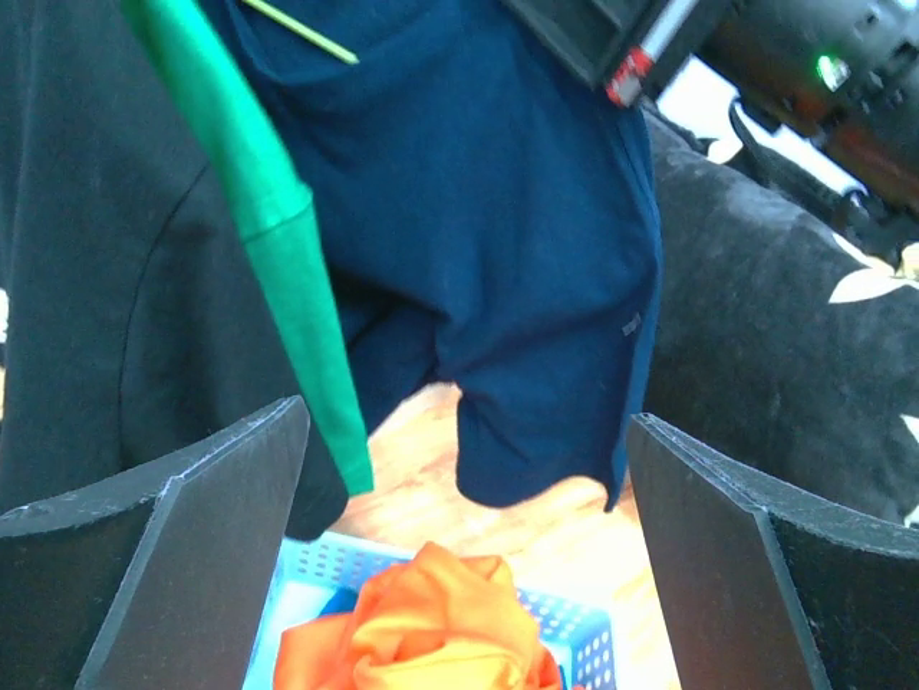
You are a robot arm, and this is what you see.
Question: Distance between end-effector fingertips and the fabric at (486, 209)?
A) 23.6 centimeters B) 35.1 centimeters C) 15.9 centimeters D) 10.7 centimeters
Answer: C

